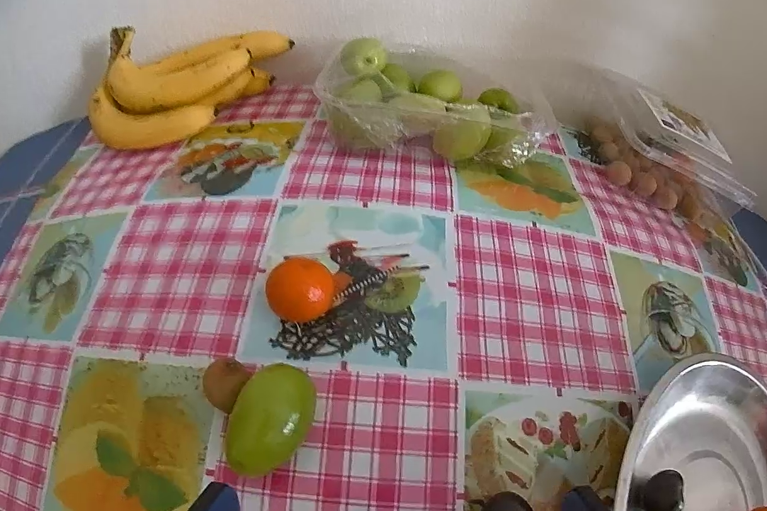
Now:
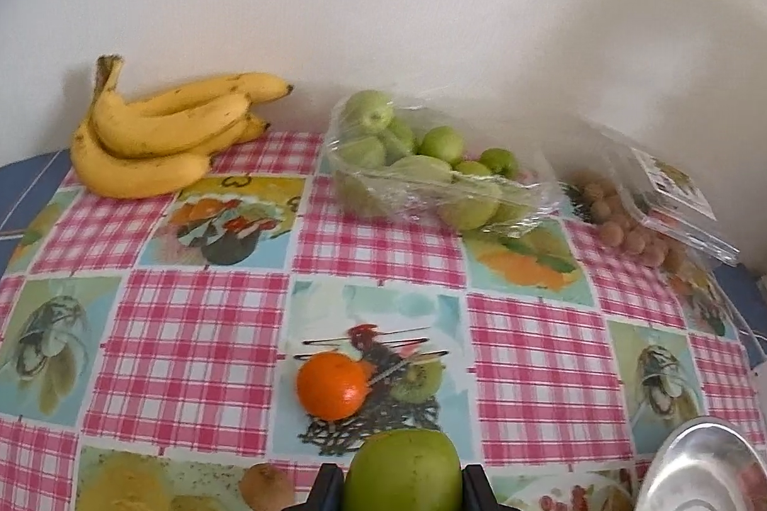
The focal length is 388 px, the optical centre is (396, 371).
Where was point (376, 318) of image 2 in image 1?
[358, 235]
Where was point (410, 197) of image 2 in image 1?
[397, 125]
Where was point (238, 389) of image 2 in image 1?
[218, 299]
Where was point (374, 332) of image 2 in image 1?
[354, 247]
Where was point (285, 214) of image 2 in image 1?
[282, 151]
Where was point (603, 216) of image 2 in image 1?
[611, 157]
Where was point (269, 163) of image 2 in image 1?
[273, 111]
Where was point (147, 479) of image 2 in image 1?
[126, 382]
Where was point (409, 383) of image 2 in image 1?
[384, 294]
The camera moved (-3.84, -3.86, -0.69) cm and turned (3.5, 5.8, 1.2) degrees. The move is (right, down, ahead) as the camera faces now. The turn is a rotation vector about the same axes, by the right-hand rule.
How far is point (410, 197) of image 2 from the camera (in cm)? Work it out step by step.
Same point in image 1: (397, 125)
Lens distortion: too large to triangulate
Depth ≈ 25.4 cm
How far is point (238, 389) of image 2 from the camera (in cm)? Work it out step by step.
Same point in image 1: (218, 299)
Lens distortion: too large to triangulate
Depth ≈ 21.0 cm
